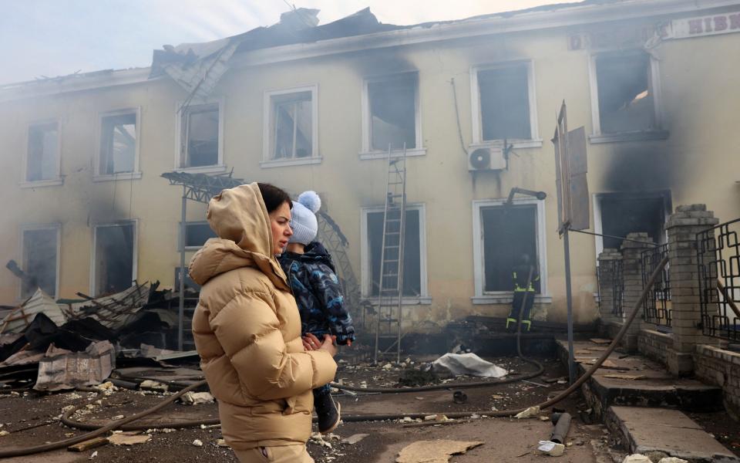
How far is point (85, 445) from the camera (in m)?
4.723
